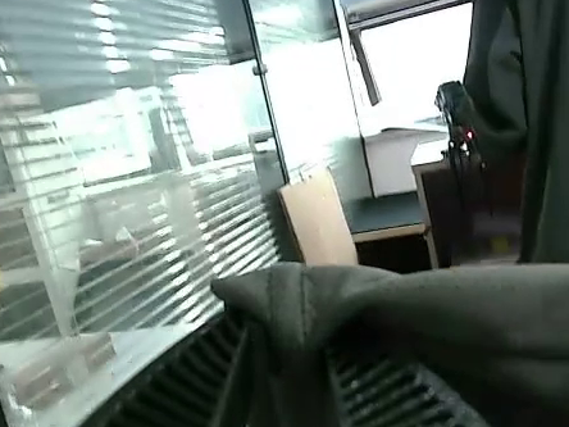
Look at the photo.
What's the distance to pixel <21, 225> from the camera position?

1054 millimeters

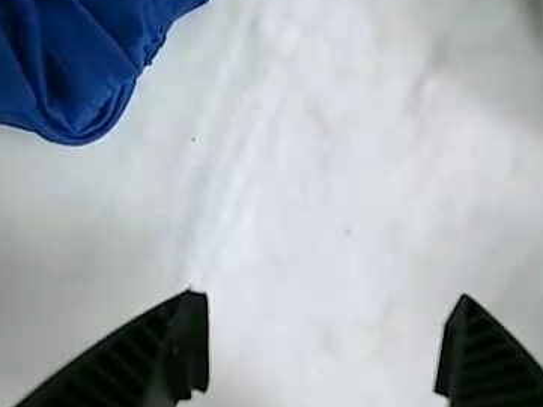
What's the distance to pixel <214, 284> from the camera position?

211 millimeters

